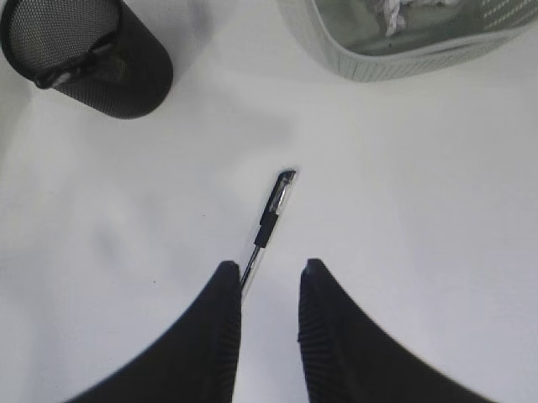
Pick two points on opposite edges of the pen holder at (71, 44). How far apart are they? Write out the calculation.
Real size ≈ 11.9 cm
Opposite edges: (7, 59), (169, 59)
Apparent size = 169 - 7 = 162 px
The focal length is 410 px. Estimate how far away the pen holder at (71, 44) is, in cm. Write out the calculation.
Distance = focal length · real size / apparent size = 410 · 11.9 / 162 = 30.1 cm
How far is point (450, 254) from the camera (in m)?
0.322
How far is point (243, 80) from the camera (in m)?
0.353
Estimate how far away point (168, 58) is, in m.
0.352
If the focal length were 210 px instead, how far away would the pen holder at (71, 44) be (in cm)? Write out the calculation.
Distance = focal length · real size / apparent size = 210 · 11.9 / 162 = 15.4 cm
